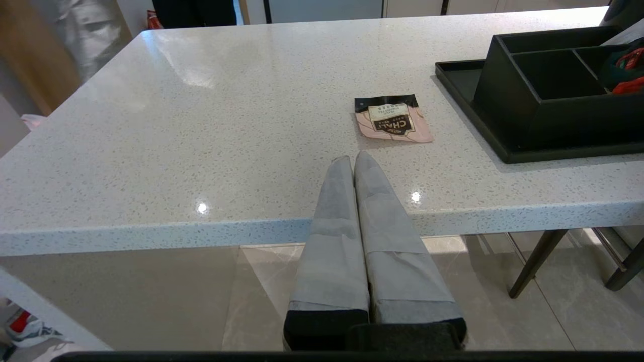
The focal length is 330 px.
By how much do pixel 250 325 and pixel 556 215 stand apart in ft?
3.445

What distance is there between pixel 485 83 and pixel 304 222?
0.297 m

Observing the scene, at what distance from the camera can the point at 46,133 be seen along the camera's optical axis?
0.440 metres

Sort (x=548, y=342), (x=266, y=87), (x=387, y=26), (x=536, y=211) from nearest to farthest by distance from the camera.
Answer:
(x=536, y=211) < (x=266, y=87) < (x=387, y=26) < (x=548, y=342)

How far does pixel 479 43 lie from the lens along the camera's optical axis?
1.954 ft

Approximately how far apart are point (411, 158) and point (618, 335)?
125.2 centimetres

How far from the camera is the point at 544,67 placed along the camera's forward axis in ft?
1.266

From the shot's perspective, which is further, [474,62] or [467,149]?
[474,62]

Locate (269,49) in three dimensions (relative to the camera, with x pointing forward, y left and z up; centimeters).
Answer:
(60.7, 9.6, 25.6)

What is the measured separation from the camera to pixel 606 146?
35.5 cm

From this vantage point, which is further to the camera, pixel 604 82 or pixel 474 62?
pixel 474 62

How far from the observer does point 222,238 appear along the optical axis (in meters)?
0.332

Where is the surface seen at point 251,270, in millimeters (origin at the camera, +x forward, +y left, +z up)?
(1288, 274, -329)

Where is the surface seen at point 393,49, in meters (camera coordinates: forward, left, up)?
(0.591, -0.131, 0.248)

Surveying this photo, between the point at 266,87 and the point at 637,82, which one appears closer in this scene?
the point at 637,82

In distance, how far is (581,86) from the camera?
1.247 feet

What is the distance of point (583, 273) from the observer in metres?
1.233

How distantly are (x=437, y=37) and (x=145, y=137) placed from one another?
1.767ft

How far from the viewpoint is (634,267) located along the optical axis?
1098mm

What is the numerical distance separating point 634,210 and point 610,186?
0.096 ft

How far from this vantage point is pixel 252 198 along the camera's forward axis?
0.346 m

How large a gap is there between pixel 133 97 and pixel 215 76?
0.128 meters

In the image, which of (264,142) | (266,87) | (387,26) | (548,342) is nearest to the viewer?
(264,142)
